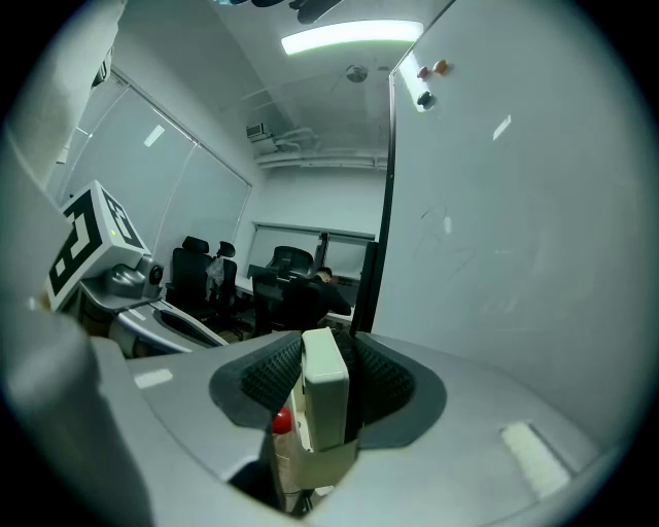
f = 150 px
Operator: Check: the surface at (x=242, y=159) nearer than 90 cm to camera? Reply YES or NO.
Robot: NO
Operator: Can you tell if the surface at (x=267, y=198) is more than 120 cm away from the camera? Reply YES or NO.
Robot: YES
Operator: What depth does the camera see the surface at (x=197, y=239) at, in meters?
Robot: Looks like 1.560 m.
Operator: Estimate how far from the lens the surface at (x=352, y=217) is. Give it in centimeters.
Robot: Around 214.7 cm.
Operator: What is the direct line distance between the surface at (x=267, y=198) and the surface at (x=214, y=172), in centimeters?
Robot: ~98.1 cm
